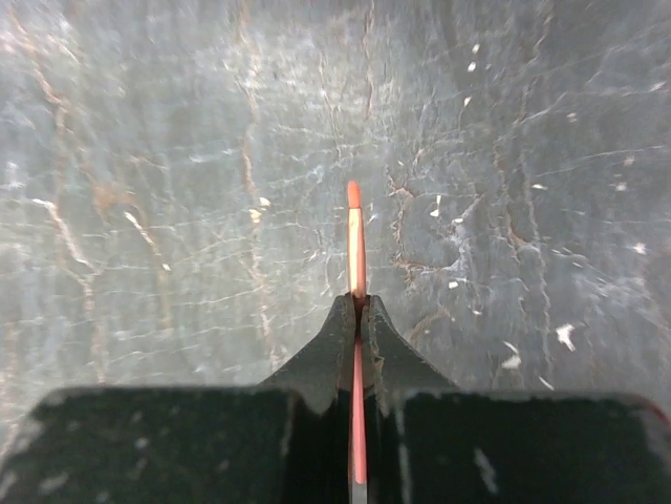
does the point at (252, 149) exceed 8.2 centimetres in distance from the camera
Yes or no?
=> yes
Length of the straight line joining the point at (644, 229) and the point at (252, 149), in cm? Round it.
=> around 17 centimetres
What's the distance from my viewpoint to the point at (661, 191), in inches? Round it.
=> around 7 inches
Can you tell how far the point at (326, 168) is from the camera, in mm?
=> around 196 millimetres
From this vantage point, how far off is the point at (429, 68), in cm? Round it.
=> around 18 centimetres
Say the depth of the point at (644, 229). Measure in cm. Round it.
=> around 17 centimetres
